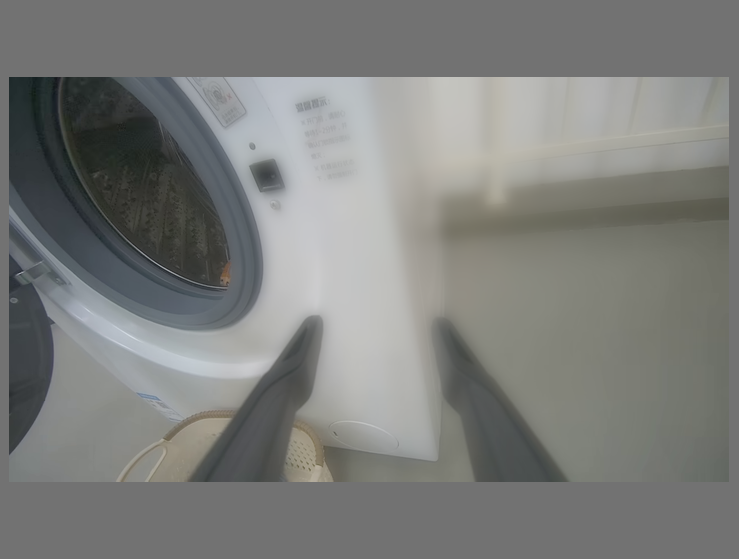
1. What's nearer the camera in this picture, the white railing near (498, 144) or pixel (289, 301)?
That's pixel (289, 301).
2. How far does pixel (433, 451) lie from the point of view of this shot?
It's about 37.8 centimeters away.
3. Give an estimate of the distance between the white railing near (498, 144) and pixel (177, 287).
About 89.4 centimeters.
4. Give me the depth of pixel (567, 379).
Its depth is about 47.8 centimeters.
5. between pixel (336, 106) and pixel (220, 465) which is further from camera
Pixel (336, 106), by depth.
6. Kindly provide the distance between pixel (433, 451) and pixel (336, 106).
Estimated: 41.9 centimeters.
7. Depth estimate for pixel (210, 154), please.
Close to 20.6 centimeters.
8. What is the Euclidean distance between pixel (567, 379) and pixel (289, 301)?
Approximately 49.8 centimeters.
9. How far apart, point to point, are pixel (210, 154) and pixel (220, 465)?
Just about 22.3 centimeters.
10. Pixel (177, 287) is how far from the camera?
Close to 41.2 centimeters.
